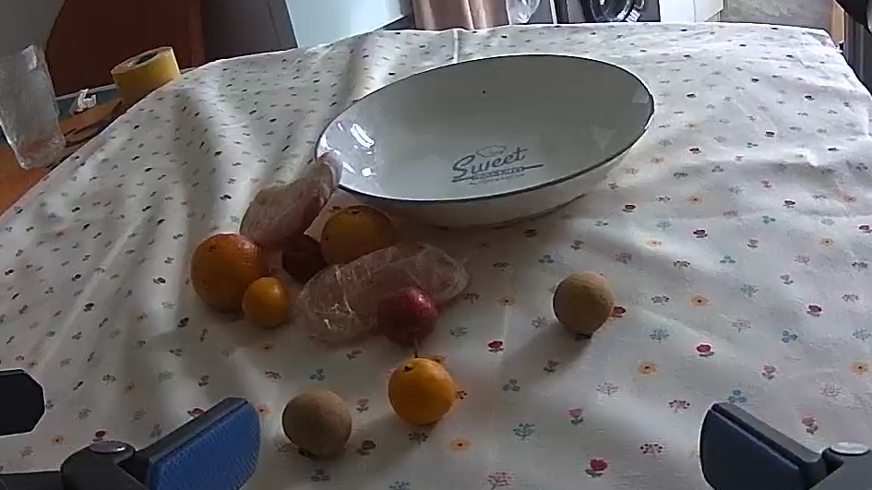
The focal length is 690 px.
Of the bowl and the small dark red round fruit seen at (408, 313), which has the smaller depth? small dark red round fruit
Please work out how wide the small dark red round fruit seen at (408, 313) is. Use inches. 1.0
